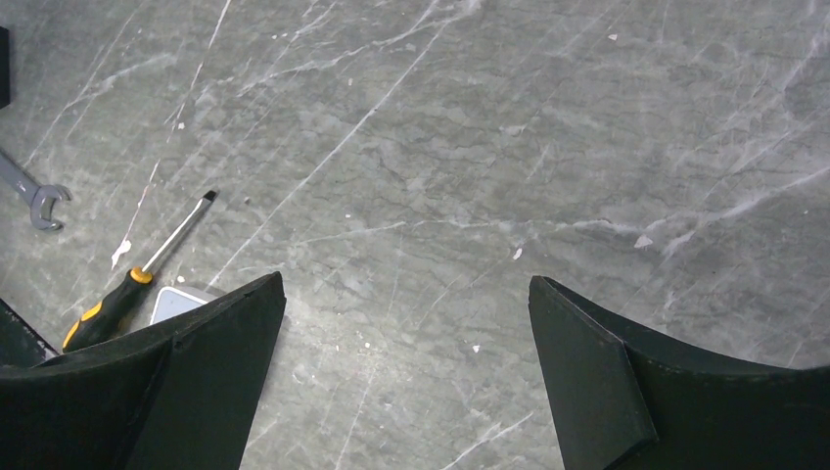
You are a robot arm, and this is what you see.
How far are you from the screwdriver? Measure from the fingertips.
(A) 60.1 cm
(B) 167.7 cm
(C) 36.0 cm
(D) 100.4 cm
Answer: (C) 36.0 cm
